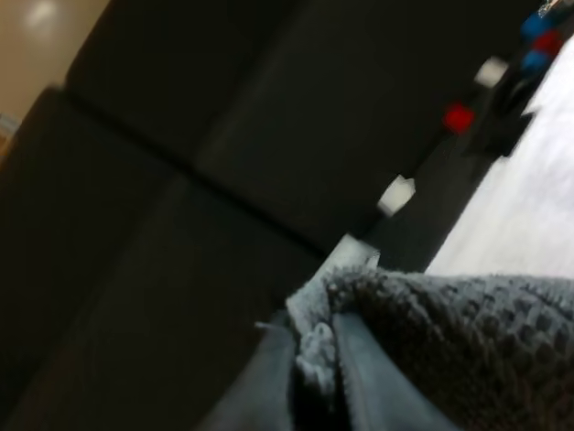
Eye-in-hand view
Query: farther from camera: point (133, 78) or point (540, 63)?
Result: Probably point (133, 78).
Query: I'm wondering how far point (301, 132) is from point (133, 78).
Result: Best guess: 0.313 m.
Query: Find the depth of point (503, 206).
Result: Close to 0.624 m.
